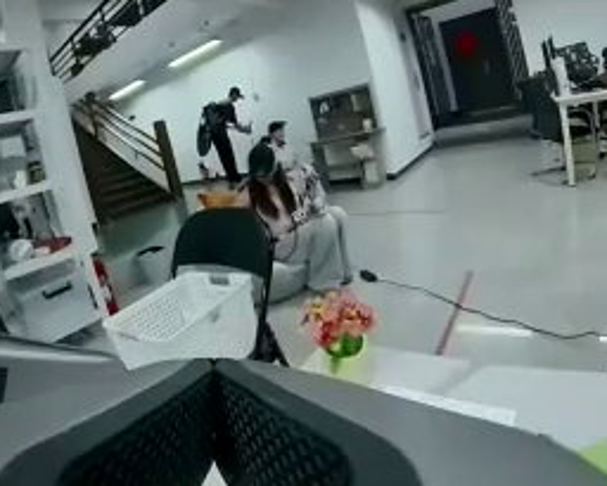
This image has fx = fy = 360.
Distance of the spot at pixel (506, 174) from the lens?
143.7 inches
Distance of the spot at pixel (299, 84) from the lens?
183.8 inches
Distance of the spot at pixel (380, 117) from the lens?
170.8 inches
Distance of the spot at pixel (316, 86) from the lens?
180.4 inches
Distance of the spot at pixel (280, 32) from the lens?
176.9 inches
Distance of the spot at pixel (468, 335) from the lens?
60.4 inches
